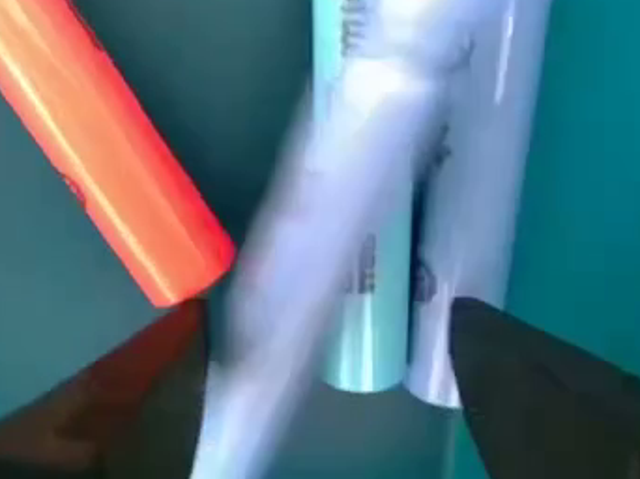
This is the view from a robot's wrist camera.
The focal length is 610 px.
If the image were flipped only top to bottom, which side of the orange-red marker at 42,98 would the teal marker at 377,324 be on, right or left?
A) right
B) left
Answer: A) right
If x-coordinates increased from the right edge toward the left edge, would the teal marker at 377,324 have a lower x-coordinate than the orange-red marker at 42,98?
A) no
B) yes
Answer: B) yes
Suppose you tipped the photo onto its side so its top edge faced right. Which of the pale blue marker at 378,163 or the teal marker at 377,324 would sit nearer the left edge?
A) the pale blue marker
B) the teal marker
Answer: B) the teal marker
